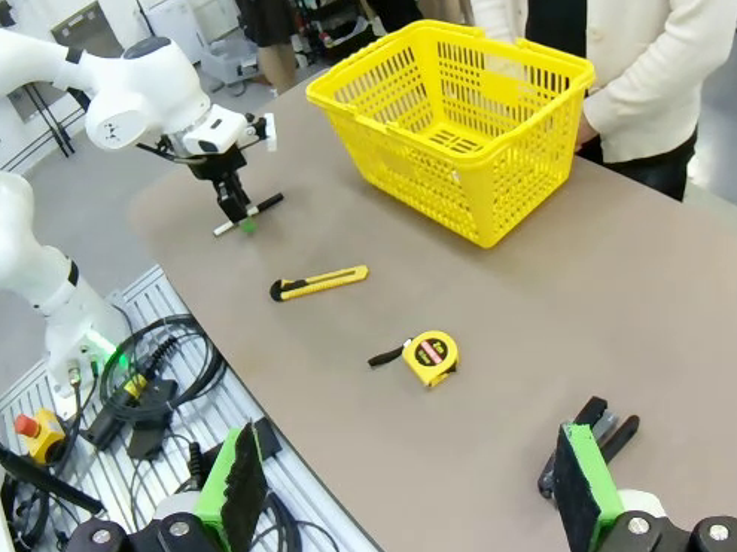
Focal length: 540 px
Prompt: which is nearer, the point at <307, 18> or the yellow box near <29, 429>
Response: yellow box near <29, 429>

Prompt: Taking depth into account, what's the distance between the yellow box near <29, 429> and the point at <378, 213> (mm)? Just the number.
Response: 725

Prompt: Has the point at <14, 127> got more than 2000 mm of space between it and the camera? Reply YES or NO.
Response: YES

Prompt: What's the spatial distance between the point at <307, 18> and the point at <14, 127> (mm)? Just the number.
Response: 2391

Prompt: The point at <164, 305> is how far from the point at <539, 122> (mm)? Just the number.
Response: 804

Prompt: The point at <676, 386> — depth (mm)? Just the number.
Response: 512

